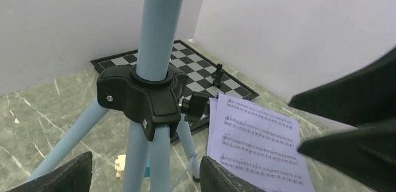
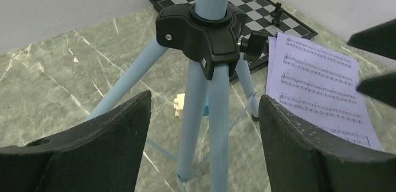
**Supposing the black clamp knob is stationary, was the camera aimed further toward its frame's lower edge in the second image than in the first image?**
yes

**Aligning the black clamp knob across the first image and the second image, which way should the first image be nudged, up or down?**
up

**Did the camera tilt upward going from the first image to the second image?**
no

